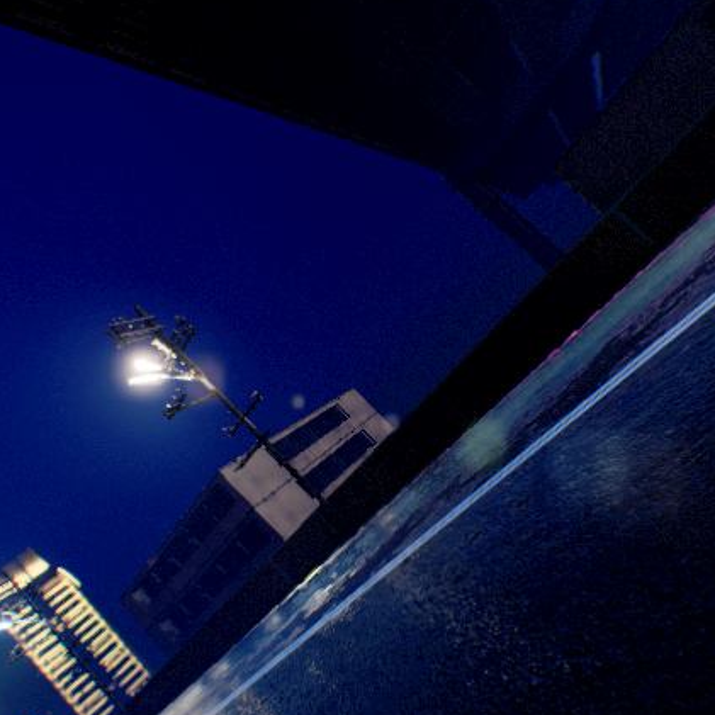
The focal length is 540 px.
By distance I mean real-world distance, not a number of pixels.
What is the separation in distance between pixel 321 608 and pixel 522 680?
23.0ft

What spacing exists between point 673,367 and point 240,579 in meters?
33.0

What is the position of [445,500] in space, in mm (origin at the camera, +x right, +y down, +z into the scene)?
(1220, 2022, 7431)

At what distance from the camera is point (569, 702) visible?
5.78 feet

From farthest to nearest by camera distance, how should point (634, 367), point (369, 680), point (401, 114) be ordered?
point (401, 114), point (634, 367), point (369, 680)

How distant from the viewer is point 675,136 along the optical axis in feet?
65.8

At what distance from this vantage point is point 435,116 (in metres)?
36.2

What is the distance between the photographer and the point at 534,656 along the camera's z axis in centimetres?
219

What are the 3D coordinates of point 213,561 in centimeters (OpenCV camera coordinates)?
(-918, 1307, 3300)

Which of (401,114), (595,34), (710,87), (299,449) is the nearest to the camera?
(710,87)

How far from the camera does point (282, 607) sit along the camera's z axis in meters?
15.2

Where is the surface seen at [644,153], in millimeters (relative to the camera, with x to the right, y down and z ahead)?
(10119, -7035, 20485)

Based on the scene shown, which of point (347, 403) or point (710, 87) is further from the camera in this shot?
point (347, 403)

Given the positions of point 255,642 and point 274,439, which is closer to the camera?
point 255,642

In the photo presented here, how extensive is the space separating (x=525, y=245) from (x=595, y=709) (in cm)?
4773

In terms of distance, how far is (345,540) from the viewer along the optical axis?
15981mm

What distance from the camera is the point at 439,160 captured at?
44935mm

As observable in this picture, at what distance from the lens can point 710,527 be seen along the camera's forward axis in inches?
78.8

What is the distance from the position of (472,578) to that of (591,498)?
1.04m

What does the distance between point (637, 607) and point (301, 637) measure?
681 cm

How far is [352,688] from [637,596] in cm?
256

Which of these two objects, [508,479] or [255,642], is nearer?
[508,479]

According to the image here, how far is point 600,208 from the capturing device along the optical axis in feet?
70.0
